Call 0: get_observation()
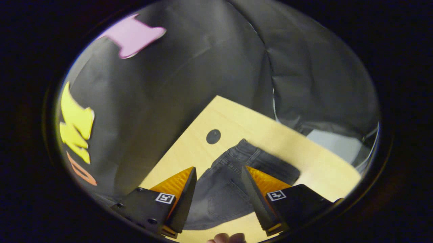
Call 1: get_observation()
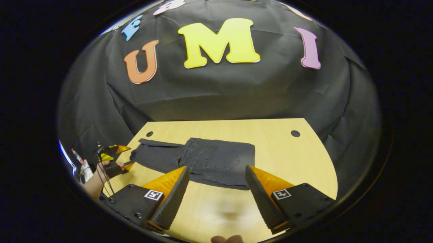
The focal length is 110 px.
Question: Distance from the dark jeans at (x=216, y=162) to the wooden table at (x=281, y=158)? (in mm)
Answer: 260 mm

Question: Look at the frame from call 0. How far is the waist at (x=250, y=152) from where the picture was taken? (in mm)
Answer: 238 mm

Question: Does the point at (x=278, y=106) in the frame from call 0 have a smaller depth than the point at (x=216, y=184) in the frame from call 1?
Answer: No

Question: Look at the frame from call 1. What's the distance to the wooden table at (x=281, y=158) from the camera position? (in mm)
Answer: 364 mm

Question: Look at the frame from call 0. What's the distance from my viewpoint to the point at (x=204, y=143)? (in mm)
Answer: 347 mm

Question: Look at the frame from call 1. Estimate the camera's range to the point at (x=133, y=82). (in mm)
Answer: 472 mm

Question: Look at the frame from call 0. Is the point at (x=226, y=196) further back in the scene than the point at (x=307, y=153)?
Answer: Yes

